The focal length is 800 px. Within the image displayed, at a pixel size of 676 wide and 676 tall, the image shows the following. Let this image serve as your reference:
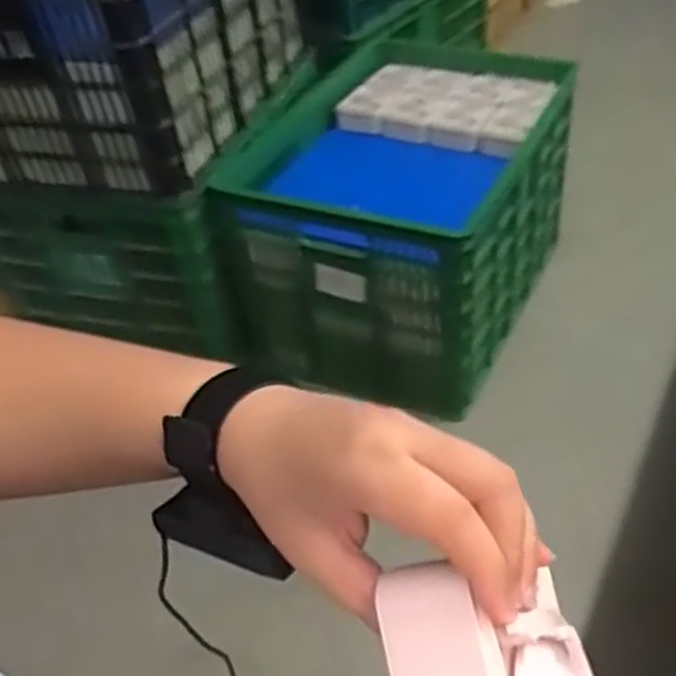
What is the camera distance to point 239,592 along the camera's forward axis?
1.02 m

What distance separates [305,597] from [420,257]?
53.8cm

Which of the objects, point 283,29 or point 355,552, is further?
point 283,29

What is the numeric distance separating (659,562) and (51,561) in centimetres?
130.5

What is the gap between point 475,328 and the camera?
1378mm

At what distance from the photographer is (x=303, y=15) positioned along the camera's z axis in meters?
1.67

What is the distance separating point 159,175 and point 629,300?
93.4cm

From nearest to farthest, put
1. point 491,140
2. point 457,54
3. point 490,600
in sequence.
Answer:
point 490,600 → point 491,140 → point 457,54

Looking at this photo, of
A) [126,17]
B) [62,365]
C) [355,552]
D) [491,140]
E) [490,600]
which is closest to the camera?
[490,600]

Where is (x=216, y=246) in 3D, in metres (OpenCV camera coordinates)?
(-0.207, -0.155, 1.436)

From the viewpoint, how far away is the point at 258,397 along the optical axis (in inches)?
14.38

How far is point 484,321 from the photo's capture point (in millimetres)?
1381

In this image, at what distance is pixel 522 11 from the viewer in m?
2.57

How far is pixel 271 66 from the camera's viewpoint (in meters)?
1.59

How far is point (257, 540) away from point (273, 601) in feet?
2.24

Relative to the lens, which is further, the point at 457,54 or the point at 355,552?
the point at 457,54

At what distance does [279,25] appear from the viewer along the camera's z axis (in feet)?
5.09

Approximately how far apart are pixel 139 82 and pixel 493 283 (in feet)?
2.11

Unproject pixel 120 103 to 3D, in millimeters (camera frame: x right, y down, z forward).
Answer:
(-313, -336, 1238)

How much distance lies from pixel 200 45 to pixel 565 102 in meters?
0.66

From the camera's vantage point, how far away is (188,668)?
3.331 ft

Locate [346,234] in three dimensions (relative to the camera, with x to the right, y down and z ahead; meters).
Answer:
(0.015, -0.162, 1.302)

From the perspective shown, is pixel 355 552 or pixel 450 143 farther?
pixel 450 143
